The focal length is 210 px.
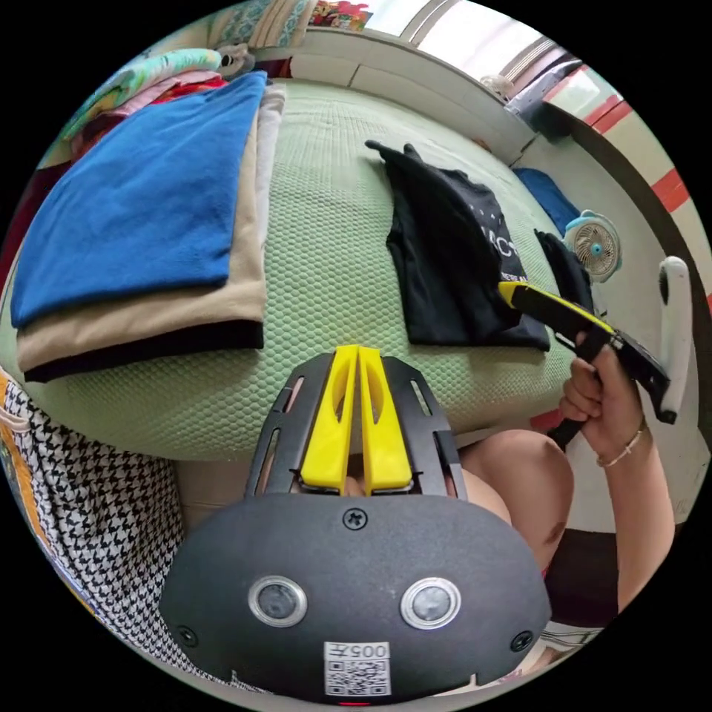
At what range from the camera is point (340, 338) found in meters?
0.172

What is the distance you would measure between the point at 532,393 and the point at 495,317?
0.550 feet

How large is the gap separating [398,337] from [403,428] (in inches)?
4.84

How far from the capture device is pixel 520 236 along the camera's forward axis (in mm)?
338

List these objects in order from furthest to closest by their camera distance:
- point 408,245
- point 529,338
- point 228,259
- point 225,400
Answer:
1. point 529,338
2. point 408,245
3. point 225,400
4. point 228,259

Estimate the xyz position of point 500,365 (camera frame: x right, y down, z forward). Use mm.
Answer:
(176, 6, 224)

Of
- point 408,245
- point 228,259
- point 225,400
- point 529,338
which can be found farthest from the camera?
point 529,338

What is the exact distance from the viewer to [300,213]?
0.175 metres

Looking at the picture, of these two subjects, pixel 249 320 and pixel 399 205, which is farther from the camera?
pixel 399 205

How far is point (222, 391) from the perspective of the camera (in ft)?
0.446

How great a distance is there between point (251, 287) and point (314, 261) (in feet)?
0.240

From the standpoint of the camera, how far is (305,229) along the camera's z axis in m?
0.175

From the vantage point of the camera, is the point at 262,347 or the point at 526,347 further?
the point at 526,347

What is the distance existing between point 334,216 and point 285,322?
0.422ft

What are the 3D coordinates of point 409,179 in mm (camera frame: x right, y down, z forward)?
(64, -232, 203)

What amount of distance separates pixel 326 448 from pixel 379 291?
0.157 metres

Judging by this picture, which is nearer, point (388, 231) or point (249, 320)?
point (249, 320)

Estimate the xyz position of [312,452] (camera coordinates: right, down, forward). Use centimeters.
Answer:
(-1.7, 3.3, 6.9)

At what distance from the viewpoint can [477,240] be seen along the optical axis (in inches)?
7.04

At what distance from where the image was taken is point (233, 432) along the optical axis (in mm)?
143

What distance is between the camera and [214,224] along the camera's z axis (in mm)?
100

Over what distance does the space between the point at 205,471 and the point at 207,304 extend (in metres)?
0.592

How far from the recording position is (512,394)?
0.235 metres
